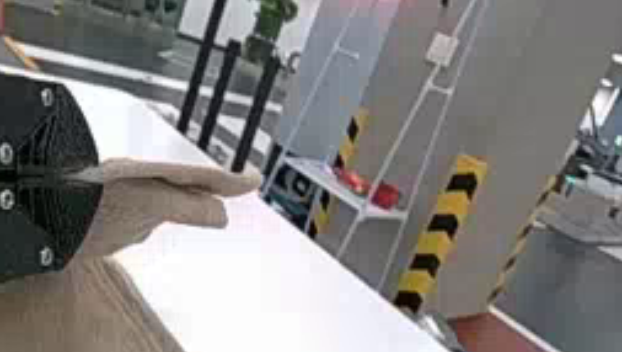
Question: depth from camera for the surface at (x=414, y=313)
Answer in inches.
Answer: 93.3in

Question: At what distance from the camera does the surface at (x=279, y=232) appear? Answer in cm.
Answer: 60.6cm

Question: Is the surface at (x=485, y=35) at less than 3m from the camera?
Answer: yes

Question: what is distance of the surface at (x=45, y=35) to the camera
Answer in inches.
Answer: 241.4in

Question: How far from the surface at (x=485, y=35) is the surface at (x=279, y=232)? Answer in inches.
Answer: 73.0in

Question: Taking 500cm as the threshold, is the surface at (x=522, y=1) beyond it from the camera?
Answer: no

